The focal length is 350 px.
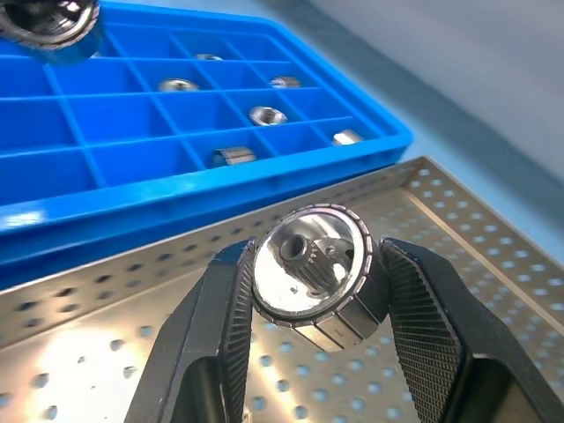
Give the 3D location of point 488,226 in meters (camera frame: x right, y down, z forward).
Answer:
(0.180, 0.012, 0.296)

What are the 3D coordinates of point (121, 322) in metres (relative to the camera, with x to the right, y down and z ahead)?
(-0.081, 0.057, 0.179)

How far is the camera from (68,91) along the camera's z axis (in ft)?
0.906

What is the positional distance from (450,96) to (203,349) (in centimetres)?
59.2

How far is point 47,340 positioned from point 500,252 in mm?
325

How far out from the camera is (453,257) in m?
0.296

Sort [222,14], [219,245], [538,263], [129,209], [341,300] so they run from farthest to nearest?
[222,14] > [538,263] > [219,245] > [129,209] > [341,300]

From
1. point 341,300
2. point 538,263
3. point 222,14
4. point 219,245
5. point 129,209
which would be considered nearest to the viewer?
point 341,300

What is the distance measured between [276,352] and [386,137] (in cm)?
19.7

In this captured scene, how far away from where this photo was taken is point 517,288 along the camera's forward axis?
0.289 metres

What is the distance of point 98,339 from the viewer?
17.1 cm

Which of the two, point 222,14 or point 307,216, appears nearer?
point 307,216

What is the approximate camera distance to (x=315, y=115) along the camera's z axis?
364 mm

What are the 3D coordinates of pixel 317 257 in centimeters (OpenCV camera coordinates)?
(1.0, 1.1, 8.5)

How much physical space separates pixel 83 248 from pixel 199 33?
0.296 m

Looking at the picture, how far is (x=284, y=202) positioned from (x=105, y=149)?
0.114 m

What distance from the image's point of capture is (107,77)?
28.7cm

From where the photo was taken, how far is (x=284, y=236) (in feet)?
0.321

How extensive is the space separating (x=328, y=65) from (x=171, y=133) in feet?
0.634

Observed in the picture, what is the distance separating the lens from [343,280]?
8.3 cm

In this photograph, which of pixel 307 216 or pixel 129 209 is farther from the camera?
pixel 129 209

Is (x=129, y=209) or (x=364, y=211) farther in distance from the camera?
(x=364, y=211)

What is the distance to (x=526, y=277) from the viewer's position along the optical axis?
11.12 inches
